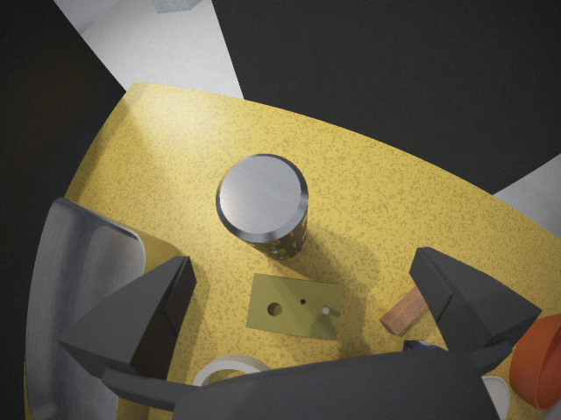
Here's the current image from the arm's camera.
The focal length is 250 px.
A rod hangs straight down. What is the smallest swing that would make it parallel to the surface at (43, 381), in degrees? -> 0°.
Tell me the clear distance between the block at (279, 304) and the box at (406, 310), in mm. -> 52 millimeters.
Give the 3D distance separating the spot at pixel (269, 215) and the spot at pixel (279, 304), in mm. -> 100 millimeters.
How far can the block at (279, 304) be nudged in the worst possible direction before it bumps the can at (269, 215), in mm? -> 16 millimeters.
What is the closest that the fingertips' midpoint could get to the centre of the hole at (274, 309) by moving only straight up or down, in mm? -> 38 millimeters.
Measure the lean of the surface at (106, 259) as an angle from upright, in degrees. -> 90°.
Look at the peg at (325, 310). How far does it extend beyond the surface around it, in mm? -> 17 millimeters.
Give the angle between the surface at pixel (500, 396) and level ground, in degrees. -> 26°.
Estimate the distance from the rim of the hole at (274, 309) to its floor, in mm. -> 8 millimeters.
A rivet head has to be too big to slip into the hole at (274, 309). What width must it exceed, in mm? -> 12 millimeters.
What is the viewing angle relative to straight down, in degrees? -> 17°.
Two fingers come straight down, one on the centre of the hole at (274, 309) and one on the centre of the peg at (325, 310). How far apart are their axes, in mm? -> 39 millimeters.
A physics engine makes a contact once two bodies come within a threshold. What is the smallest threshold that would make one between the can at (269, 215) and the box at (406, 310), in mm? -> 112 millimeters.
